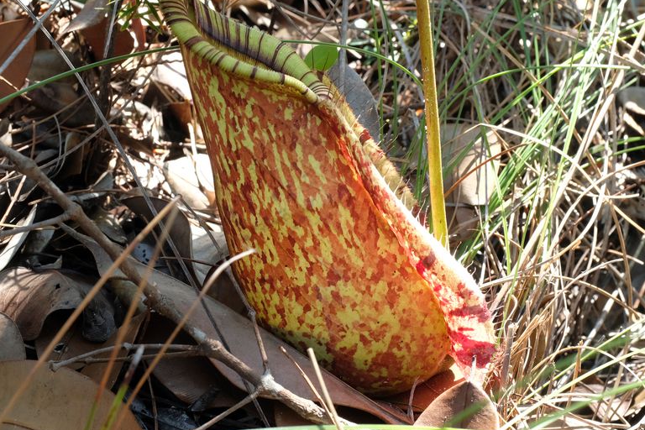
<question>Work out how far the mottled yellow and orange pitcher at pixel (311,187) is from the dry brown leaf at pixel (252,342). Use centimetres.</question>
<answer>6.5 cm.</answer>
